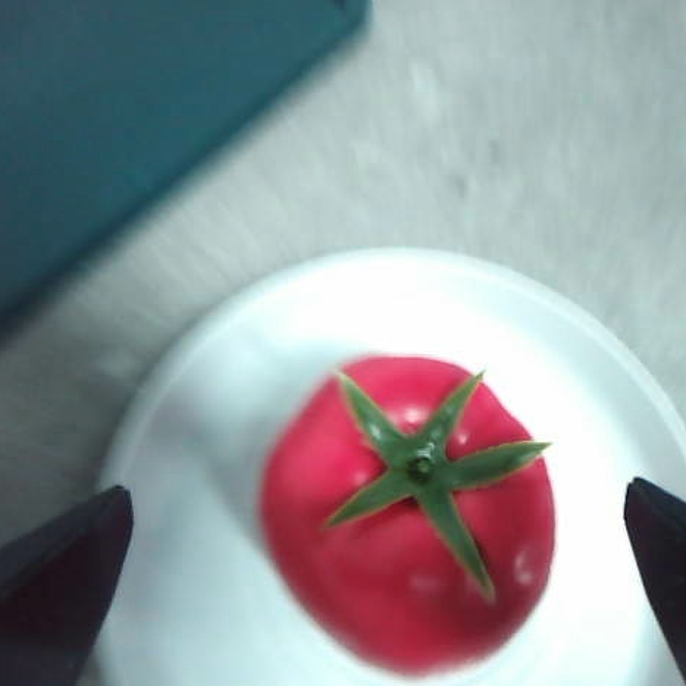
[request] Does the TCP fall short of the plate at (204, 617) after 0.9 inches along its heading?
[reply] Yep.
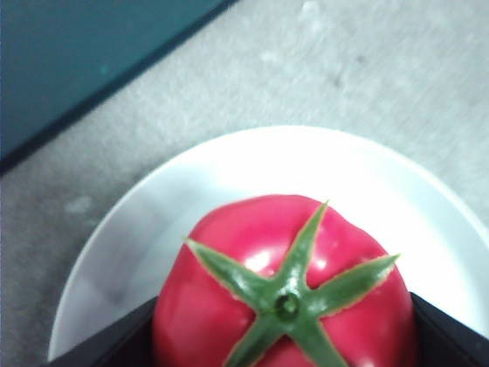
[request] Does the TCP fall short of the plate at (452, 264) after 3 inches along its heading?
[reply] Nope.
